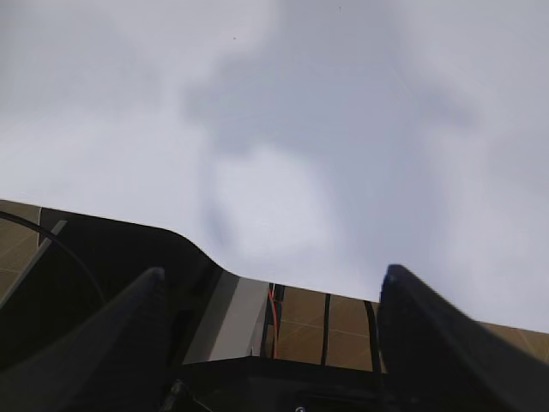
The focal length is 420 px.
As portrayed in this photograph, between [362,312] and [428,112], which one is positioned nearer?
[428,112]

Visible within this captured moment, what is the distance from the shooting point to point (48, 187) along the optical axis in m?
0.291

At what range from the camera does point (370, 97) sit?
0.271 metres

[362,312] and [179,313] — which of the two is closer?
[179,313]

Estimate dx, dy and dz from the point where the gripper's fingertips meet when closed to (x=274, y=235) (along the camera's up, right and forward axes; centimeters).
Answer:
(-0.6, 0.0, 16.8)

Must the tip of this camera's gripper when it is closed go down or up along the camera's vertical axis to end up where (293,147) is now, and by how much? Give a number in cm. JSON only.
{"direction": "up", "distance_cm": 5.4}

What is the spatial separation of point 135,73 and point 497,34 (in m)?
0.229

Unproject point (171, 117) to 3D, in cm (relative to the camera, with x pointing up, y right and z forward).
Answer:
(4.8, -6.9, 27.9)

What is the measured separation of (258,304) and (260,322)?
0.086 metres

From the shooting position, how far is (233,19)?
0.268 metres

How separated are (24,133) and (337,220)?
0.219 metres

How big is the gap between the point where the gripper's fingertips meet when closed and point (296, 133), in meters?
0.169

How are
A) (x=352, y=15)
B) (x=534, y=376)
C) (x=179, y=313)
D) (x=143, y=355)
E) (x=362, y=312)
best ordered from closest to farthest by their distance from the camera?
(x=534, y=376) < (x=143, y=355) < (x=352, y=15) < (x=179, y=313) < (x=362, y=312)

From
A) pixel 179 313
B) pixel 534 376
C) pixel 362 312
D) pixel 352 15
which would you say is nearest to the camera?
pixel 534 376

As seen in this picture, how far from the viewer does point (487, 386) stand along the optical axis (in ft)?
0.218

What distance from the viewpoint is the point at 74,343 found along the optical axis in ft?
0.258

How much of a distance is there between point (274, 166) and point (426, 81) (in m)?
0.111

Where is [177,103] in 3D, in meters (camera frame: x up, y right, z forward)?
(0.057, -0.065, 0.278)

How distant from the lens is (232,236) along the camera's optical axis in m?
0.290

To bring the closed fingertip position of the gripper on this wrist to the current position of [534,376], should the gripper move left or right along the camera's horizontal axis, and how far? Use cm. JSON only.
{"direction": "right", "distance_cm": 4.3}

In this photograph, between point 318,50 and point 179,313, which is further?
point 179,313

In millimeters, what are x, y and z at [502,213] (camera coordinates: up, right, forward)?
(-16, 149, 279)

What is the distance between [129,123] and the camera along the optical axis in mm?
281

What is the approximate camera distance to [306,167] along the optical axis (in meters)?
0.280

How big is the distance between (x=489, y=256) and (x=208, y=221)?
7.52 inches

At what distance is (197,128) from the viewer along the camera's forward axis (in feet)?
0.917

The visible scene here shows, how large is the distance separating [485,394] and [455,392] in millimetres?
11
